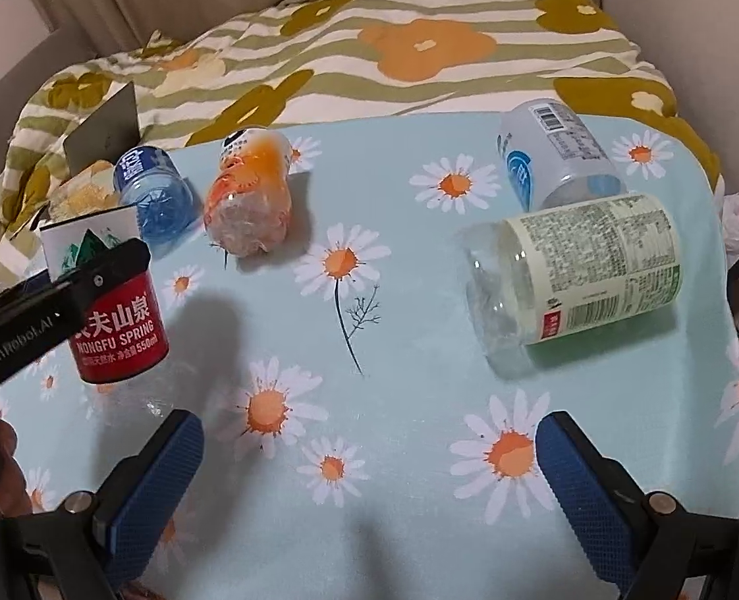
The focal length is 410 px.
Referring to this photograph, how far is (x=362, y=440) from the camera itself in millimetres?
198

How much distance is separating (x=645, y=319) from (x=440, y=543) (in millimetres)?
161

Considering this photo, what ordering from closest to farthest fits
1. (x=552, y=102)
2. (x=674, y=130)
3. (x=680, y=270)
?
(x=680, y=270) < (x=552, y=102) < (x=674, y=130)

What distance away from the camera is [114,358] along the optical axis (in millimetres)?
177

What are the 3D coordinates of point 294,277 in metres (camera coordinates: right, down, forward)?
(-0.049, -0.015, 0.263)

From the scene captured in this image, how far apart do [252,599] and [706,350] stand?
10.39 inches

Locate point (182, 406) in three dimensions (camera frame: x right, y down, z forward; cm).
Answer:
(-12.0, 6.8, 23.4)

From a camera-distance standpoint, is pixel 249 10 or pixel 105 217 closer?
pixel 105 217

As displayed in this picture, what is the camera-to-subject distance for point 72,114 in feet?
3.09

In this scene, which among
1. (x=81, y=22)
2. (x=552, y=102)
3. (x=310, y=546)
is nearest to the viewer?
(x=310, y=546)

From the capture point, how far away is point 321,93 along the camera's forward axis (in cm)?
66.1

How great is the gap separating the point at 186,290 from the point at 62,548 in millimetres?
254

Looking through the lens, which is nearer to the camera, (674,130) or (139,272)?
(139,272)

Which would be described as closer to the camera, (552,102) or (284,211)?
(552,102)

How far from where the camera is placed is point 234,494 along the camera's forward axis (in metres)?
0.20

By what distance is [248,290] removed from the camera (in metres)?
0.27

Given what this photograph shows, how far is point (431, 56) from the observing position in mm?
704

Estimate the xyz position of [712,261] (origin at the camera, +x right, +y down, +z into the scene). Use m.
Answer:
(0.185, -0.021, 0.159)

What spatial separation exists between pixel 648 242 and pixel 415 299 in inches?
5.20

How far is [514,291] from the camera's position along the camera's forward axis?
17.5 cm

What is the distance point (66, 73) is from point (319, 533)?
161.1cm

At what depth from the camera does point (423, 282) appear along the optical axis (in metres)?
0.24

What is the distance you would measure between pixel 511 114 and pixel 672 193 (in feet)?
0.41
